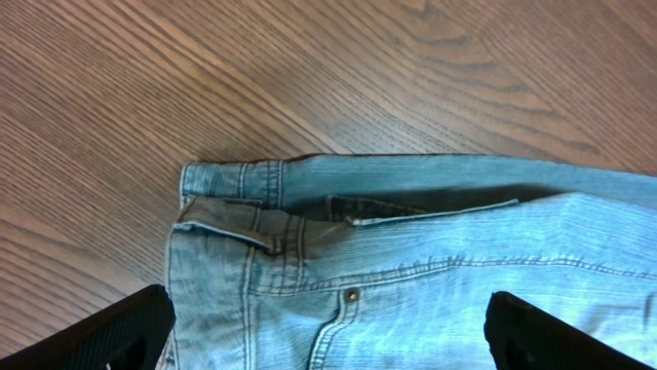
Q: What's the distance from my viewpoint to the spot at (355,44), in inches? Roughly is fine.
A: Measured from the camera, the spot at (355,44) is 9 inches away.
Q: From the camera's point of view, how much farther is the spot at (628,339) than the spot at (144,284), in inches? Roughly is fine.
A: The depth offset of the spot at (628,339) relative to the spot at (144,284) is 2 inches.
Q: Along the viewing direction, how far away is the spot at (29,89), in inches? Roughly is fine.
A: The image puts the spot at (29,89) at a depth of 9 inches.
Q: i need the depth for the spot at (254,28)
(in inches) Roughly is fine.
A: Seen from the camera, the spot at (254,28) lies at a depth of 9 inches.
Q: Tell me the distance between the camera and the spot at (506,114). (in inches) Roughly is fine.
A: Judging by eye, the spot at (506,114) is 10 inches from the camera.
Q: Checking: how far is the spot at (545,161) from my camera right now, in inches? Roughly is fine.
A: Looking through the camera, the spot at (545,161) is about 10 inches away.
